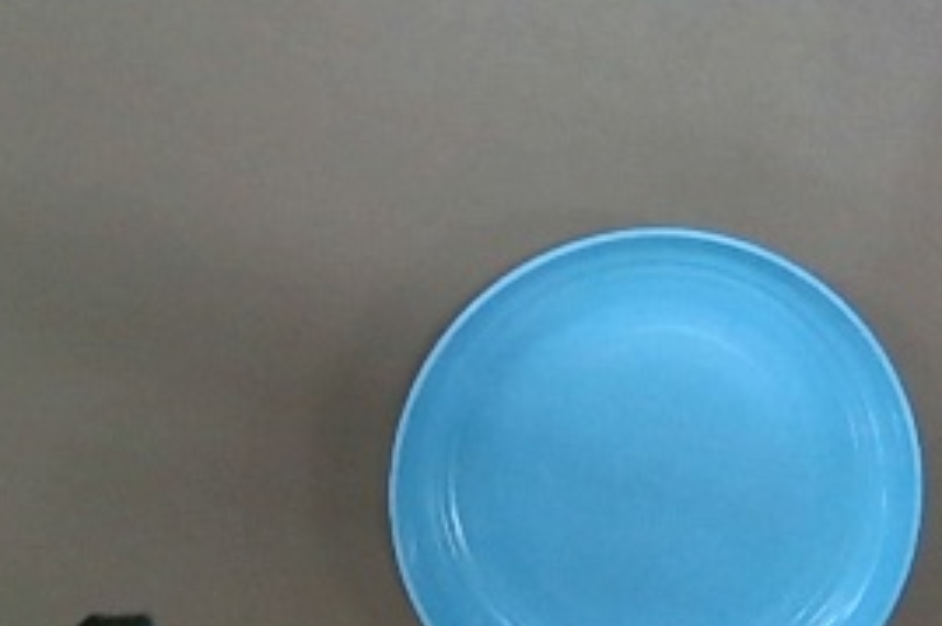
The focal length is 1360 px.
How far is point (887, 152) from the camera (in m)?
0.53
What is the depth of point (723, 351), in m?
0.52
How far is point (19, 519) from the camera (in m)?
0.51
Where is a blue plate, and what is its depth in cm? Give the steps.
Location: (653, 456)
Opposite edges: (390, 491), (919, 491)
Span in pixels = 919 - 390 = 529 px
Real span ≈ 19.7 cm
Depth = focal length · real span / span in pixels = 1360 · 19.7 / 529 = 50.6 cm
